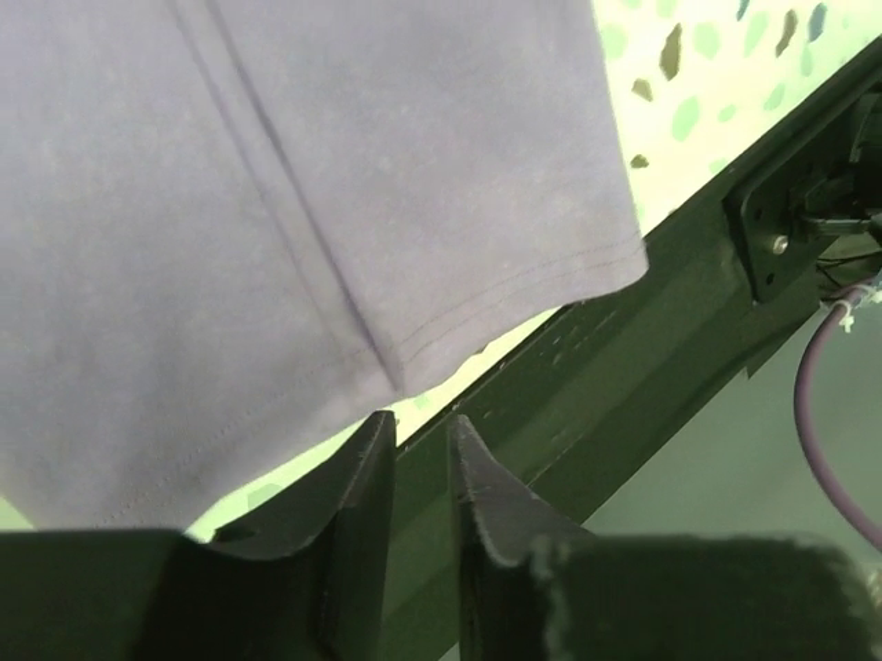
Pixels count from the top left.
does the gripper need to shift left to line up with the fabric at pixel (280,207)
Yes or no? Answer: Yes.
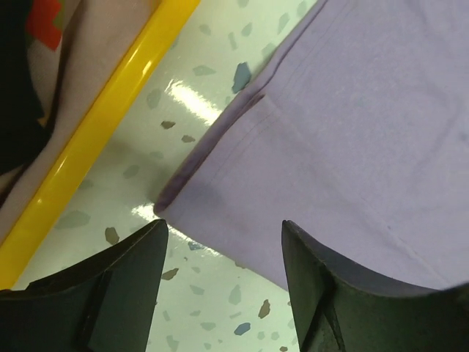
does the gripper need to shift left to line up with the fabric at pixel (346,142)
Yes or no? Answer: No.
